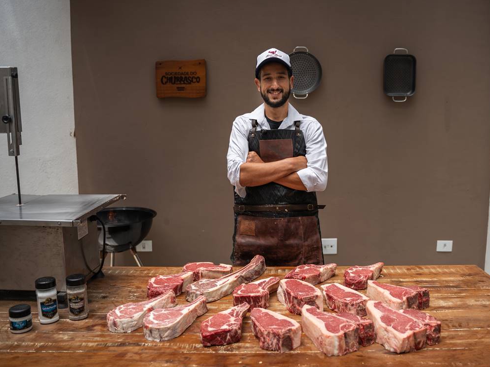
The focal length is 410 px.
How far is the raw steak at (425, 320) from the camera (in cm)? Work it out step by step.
Edge pixels: (407, 308), (436, 344)
Physical span ~ 18.1 cm
Span in the image = sqrt((436 - 407)**2 + (344 - 308)**2) = 46 px
Distance from the camera = focal length * physical span / span in the image = 410 * 18.1 / 46 = 161.3 cm
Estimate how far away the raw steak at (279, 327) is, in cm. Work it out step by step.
Edge pixels: (252, 330), (301, 330)
Physical span ~ 19.4 cm
Span in the image = 301 - 252 = 49 px
Distance from the camera = focal length * physical span / span in the image = 410 * 19.4 / 49 = 162.3 cm
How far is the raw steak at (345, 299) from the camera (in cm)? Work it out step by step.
Edge pixels: (322, 292), (369, 300)
Physical span ~ 21.9 cm
Span in the image = sqrt((369 - 322)**2 + (300 - 292)**2) = 48 px
Distance from the camera = focal length * physical span / span in the image = 410 * 21.9 / 48 = 187.1 cm
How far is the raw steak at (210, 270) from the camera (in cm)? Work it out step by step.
Edge pixels: (183, 270), (232, 267)
Physical span ~ 27.3 cm
Span in the image = sqrt((232 - 183)**2 + (270 - 267)**2) = 49 px
Distance from the camera = focal length * physical span / span in the image = 410 * 27.3 / 49 = 228.4 cm
